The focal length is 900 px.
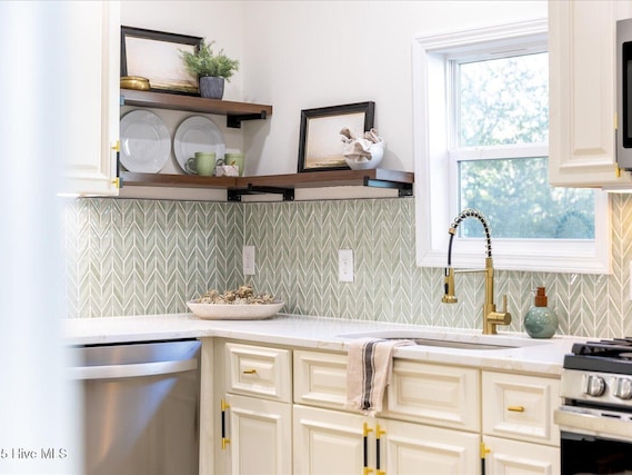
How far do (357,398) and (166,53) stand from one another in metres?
1.83

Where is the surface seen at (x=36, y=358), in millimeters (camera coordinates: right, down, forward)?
(-110, 47, 354)

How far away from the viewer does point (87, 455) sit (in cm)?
300

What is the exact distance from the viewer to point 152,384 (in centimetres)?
316

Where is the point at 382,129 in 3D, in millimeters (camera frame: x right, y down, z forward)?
(265, -429, 3588)

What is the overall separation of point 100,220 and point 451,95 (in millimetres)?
1508

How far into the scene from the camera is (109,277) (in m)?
3.75

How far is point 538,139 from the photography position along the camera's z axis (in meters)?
3.25

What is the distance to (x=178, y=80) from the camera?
3.87 metres

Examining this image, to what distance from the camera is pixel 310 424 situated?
2996mm

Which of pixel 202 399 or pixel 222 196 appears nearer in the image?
pixel 202 399

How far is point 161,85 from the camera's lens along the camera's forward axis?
3810mm

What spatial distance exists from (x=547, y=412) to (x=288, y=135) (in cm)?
194

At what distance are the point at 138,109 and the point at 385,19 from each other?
3.64ft

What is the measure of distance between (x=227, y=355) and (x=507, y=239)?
1106 millimetres

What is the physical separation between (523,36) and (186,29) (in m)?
1.54

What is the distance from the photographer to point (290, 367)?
306 centimetres

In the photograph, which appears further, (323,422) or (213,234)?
(213,234)

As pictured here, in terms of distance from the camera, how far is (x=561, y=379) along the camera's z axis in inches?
91.5

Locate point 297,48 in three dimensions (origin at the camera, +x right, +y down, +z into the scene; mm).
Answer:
(-82, -825, 3938)
